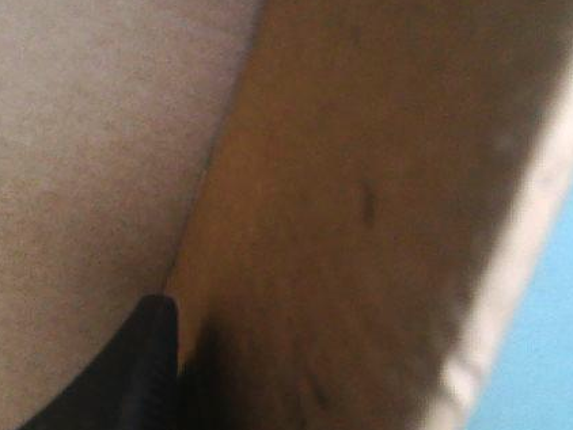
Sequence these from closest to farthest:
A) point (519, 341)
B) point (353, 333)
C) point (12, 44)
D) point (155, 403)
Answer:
1. point (353, 333)
2. point (155, 403)
3. point (12, 44)
4. point (519, 341)

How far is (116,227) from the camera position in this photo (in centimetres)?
16.9

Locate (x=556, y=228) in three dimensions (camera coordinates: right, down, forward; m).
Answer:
(0.071, 0.003, 0.185)

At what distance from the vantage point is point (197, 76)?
0.535ft

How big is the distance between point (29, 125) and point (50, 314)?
0.161ft

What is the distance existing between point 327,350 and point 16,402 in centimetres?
13.2

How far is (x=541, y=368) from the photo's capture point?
0.192m

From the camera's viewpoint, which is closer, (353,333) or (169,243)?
(353,333)

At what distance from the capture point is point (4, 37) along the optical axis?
0.157m

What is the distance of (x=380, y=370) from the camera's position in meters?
0.062

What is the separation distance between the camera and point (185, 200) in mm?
169

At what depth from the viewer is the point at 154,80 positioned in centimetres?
16.2

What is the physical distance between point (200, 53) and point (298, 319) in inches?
3.85

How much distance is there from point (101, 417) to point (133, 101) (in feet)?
0.326

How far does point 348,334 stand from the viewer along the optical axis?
0.228 feet

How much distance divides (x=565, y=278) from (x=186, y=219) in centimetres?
10.2

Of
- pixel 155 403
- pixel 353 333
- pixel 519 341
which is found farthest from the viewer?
pixel 519 341

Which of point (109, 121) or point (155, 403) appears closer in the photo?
point (155, 403)

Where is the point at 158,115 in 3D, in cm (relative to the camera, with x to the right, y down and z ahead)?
(-3.2, -2.5, 16.4)

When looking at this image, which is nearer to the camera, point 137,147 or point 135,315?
point 135,315

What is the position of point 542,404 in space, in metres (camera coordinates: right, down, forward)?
(0.069, 0.051, 0.194)

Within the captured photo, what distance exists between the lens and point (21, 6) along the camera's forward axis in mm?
156
